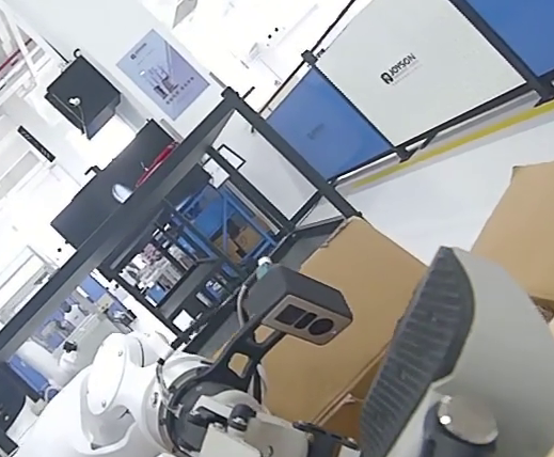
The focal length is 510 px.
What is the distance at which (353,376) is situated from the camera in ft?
1.688

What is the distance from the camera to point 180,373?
0.370 m

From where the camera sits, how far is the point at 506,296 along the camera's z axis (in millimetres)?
92

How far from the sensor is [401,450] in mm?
81

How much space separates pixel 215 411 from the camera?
1.038 ft

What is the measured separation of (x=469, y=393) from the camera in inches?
3.25

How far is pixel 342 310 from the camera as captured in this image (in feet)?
1.218

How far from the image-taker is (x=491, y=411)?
0.083m

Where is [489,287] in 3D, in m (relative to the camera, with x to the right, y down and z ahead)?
(0.035, 0.010, 0.093)

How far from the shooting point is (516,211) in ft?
1.561
